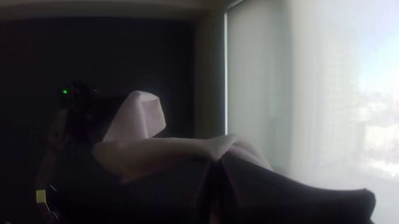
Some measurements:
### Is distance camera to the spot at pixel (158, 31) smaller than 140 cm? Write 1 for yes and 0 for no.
0

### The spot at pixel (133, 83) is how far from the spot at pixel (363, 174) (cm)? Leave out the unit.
164.0

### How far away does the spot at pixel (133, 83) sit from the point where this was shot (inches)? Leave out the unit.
68.6

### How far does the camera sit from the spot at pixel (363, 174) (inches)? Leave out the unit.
24.2

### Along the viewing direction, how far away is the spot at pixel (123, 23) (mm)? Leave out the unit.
1679

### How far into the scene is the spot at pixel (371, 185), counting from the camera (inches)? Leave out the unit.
22.7

